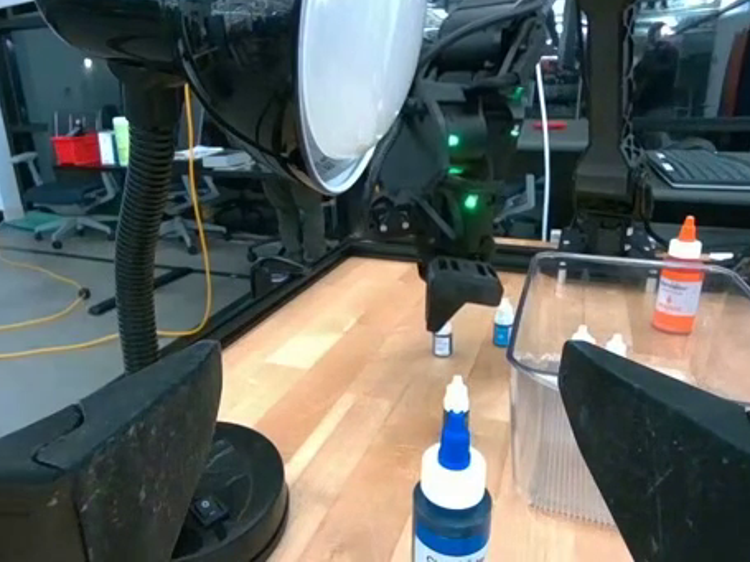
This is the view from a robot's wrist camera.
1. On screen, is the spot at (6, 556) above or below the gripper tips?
below
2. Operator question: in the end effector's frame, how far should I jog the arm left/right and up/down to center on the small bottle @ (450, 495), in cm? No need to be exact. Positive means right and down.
(3, 10)
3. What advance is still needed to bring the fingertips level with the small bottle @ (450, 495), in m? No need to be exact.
0.08
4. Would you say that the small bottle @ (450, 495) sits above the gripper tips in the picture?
no
